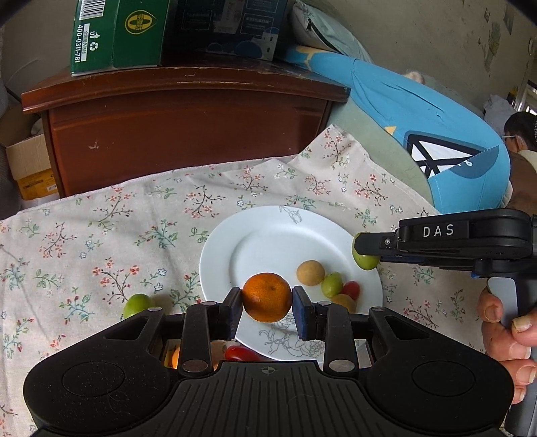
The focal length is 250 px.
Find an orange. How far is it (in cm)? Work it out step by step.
Pixel: (267, 299)
Edge pixels: (266, 272), (266, 322)
Apparent size = 322 − 272 = 50 px
Physical size ≈ 2.9 cm
Depth = focal length × physical size / apparent size = 250 × 2.9 / 50 = 14.5 cm
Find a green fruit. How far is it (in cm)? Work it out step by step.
Pixel: (332, 284)
Edge pixels: (321, 290), (342, 280)
Apparent size = √((342 − 321)² + (290 − 280)²) = 23 px
Physical size ≈ 2.4 cm
Depth = focal length × physical size / apparent size = 250 × 2.4 / 23 = 26.1 cm
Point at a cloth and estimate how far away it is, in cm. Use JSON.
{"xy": [75, 257], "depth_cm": 21.9}
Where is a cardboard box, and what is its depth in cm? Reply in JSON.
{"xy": [241, 28], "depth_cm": 39.6}
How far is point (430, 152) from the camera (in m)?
0.275
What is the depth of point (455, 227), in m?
0.104
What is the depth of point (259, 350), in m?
0.192
